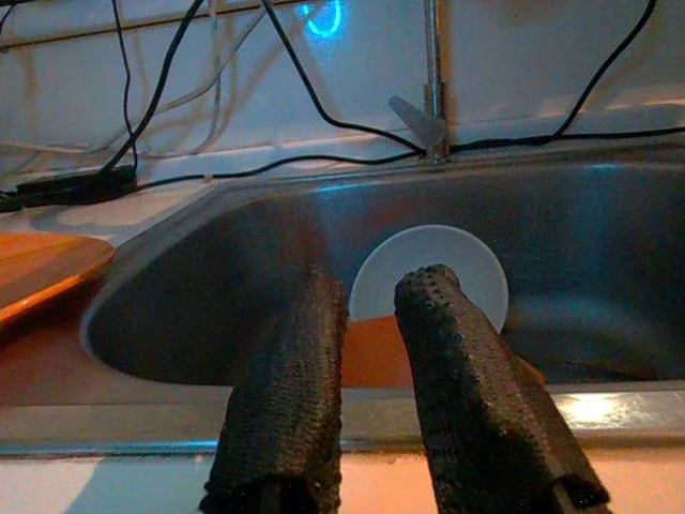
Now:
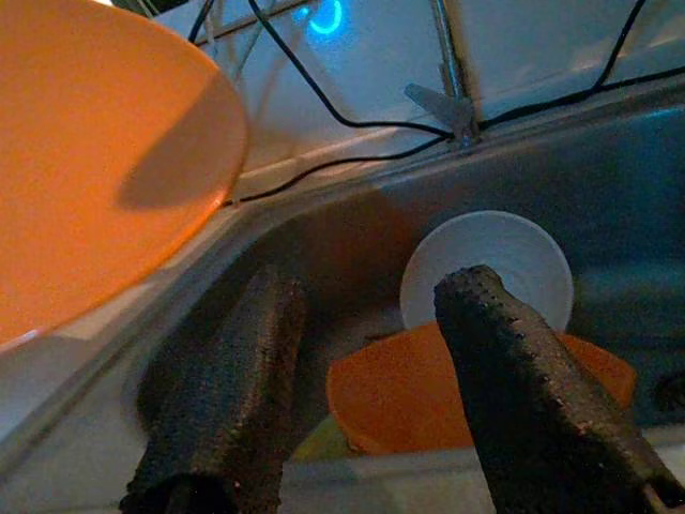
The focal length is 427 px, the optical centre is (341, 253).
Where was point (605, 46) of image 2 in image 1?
[569, 100]
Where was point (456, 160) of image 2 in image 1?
[425, 174]
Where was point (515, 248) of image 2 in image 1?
[464, 264]
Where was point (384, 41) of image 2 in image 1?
[378, 53]
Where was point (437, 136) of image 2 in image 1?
[411, 150]
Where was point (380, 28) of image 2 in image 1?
[376, 40]
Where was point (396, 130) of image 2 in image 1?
[375, 137]
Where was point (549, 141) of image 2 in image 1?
[509, 174]
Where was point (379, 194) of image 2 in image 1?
[349, 193]
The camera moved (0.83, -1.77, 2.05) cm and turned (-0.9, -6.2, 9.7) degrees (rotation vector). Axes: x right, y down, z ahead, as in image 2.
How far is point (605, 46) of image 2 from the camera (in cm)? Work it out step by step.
Match in image 1: (569, 100)
Lens distortion: small
Corrected for the turn = (569, 100) rotated by (0.9, 6.2, -9.7) degrees = (601, 39)
Shift in y = 39 - 46 = -7 px, too small to triangulate
Estimated depth ≈ 46.3 cm
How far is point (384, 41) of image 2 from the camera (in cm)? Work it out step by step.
Match in image 1: (378, 53)
Lens distortion: small
Corrected for the turn = (378, 53) rotated by (0.9, 6.2, -9.7) degrees = (390, 35)
Shift in x = 390 - 384 = 6 px, too small to triangulate
Estimated depth ≈ 48.4 cm
